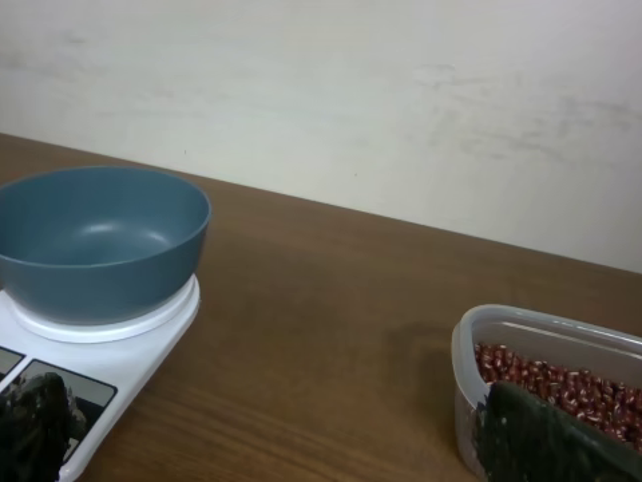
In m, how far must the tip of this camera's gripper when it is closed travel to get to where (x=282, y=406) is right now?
0.232

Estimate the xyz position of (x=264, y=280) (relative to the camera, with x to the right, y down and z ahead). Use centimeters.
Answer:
(-6.0, 4.1, 44.8)

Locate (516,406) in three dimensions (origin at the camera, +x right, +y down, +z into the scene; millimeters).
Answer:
(38, 32, 87)

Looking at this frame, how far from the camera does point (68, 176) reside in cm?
35.9

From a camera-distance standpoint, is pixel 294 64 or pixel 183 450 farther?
pixel 294 64

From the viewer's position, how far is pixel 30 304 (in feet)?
0.879

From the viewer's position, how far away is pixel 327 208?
634mm

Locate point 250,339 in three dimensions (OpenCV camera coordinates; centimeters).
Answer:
(-6.0, 8.4, 36.6)

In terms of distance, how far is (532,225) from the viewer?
1.965 ft

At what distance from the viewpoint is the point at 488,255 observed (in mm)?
579

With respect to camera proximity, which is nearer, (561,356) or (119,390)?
(119,390)

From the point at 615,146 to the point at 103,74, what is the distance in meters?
0.696

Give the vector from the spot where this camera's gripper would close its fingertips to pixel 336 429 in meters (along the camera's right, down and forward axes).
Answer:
(0.019, 0.095, 0.206)

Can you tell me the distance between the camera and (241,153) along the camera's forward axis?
0.640m

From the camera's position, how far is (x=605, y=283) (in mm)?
557

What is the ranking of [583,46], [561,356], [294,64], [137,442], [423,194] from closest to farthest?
[137,442] → [561,356] → [583,46] → [294,64] → [423,194]

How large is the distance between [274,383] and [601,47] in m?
0.496

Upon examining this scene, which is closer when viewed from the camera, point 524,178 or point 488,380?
point 488,380

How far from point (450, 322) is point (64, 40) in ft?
2.186

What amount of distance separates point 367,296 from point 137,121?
46.0 cm

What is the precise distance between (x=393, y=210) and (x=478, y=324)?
0.329m

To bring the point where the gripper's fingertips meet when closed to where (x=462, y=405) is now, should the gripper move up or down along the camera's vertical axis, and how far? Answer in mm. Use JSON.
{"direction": "down", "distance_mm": 69}

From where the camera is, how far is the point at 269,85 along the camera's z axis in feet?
1.932

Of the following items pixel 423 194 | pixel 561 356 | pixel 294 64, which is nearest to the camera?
pixel 561 356

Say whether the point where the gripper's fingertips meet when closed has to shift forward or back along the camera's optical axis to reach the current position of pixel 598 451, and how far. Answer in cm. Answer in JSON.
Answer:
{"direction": "back", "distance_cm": 2.7}

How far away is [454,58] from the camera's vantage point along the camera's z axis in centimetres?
53.2

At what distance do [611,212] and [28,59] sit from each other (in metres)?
0.866
